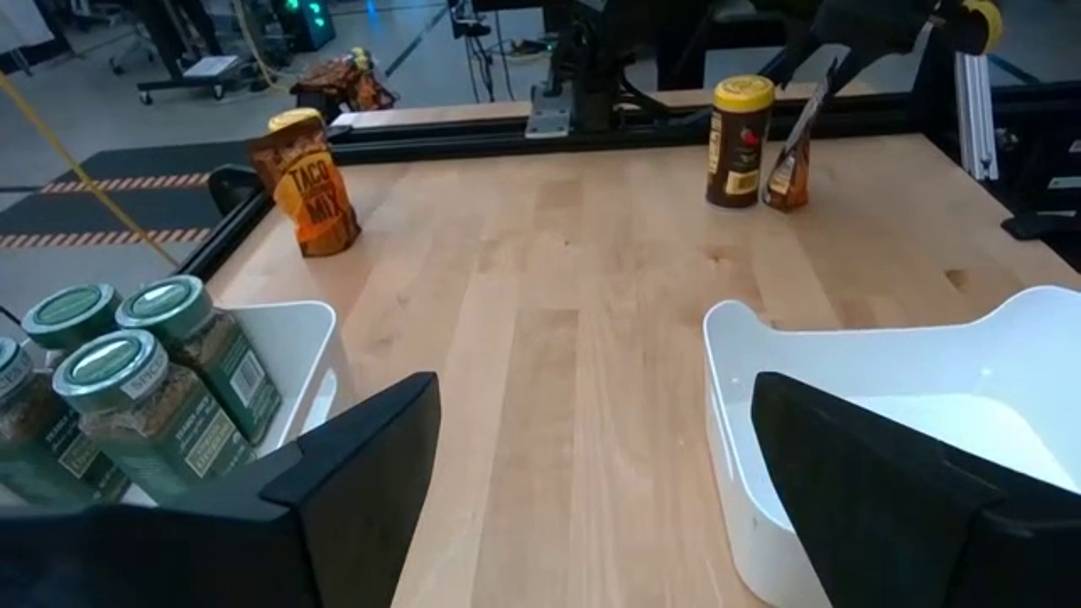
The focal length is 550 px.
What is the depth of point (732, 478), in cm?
24.3
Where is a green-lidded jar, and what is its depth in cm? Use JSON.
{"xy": [156, 421], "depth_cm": 26.8}
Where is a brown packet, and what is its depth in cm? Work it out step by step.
Pixel: (291, 151)
Endpoints: (282, 128), (328, 254)
Span in pixels = √((328 − 282)² + (254 − 128)²) = 134 px
True span ≈ 11.6 cm
Depth = focal length × true span ÷ span in pixels = 550 × 11.6 ÷ 134 = 47.6 cm
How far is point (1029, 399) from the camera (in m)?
0.301
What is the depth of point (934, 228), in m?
0.459
